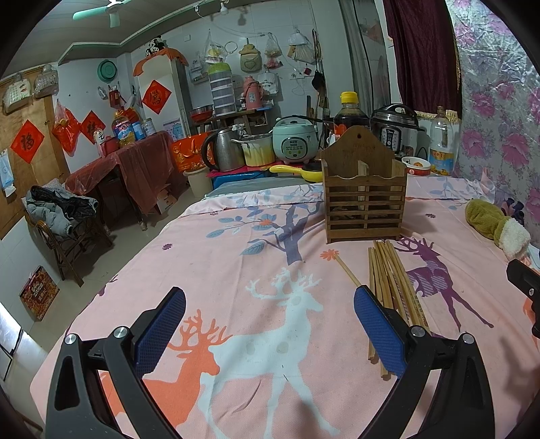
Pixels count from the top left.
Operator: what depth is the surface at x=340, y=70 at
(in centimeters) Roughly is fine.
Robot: ~163 cm.
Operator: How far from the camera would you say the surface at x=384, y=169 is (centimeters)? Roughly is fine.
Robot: ~34 cm.
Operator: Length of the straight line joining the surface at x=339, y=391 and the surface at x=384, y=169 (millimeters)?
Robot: ~362 mm.
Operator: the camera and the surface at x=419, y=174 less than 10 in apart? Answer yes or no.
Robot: No.
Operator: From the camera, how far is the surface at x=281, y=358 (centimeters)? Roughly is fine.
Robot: ~18 cm.
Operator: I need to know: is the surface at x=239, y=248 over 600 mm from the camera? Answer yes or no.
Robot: No.
